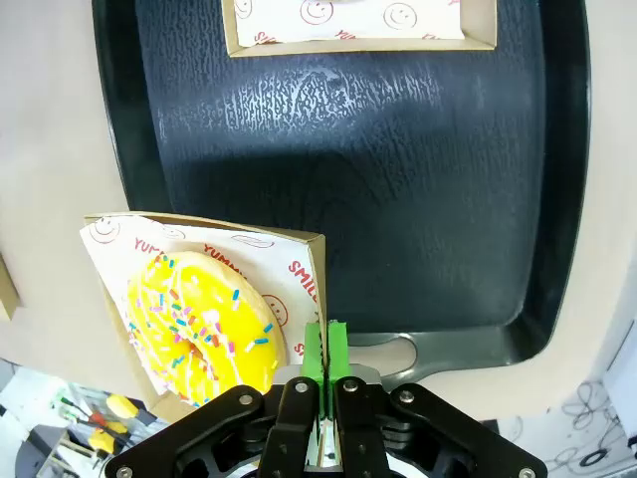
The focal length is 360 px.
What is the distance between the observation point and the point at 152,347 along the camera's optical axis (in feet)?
0.53

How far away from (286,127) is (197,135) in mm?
59

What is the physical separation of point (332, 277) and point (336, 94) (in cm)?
12.1

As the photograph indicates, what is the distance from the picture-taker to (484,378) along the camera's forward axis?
0.917 ft

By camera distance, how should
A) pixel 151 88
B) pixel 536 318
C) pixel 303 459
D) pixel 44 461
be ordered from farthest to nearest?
pixel 44 461 → pixel 536 318 → pixel 151 88 → pixel 303 459

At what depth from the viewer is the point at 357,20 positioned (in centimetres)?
16.3

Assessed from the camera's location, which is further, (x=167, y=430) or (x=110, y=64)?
(x=110, y=64)

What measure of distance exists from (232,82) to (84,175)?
149 millimetres

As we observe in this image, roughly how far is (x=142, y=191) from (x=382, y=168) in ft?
0.52

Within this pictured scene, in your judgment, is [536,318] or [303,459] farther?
[536,318]

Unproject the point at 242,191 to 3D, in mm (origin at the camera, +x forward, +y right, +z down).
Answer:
(227, -52, -36)

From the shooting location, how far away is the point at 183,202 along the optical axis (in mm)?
236

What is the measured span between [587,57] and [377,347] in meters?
0.24

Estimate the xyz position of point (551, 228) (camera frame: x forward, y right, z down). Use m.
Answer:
(0.198, 0.145, -0.012)

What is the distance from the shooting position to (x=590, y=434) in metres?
1.53

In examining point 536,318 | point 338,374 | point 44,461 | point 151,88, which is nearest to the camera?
point 338,374

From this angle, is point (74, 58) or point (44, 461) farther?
point (44, 461)

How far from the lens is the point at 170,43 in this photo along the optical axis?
0.19 m

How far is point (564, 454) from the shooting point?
1636 millimetres

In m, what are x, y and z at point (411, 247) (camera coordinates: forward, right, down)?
(0.229, 0.057, 0.000)

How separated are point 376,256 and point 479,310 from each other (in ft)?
0.29

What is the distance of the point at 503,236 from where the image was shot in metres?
0.22

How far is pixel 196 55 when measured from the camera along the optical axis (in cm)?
19.0
